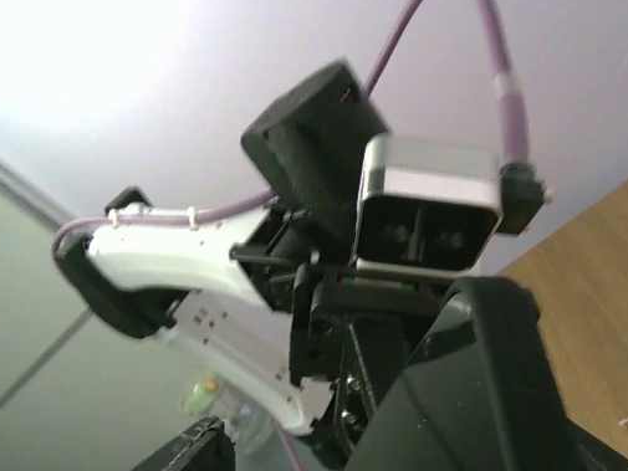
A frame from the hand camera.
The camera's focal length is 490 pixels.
Operator: left or right of the gripper, the black case at (478, 446)?
Options: left | right
Robot: right
